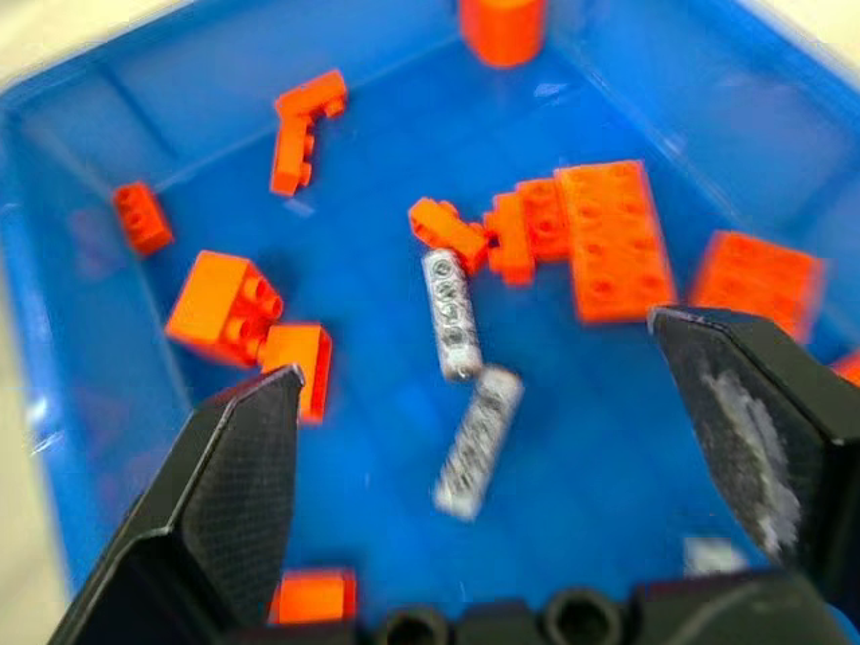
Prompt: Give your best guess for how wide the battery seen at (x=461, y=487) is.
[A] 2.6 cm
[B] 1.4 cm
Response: B

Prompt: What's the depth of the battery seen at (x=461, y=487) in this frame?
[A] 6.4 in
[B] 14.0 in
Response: A

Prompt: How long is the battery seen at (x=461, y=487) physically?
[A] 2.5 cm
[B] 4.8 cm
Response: B

